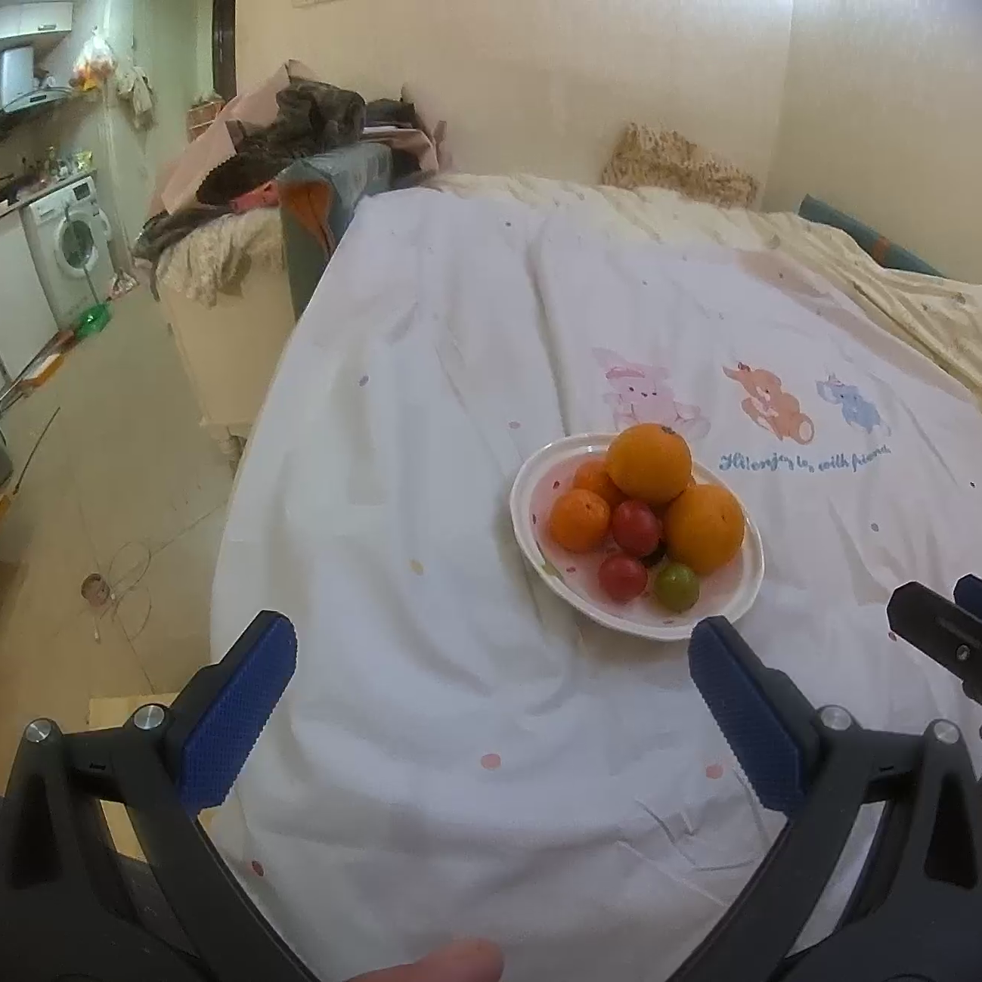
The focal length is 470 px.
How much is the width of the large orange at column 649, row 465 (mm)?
about 60 mm
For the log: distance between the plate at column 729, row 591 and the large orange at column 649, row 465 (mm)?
about 110 mm
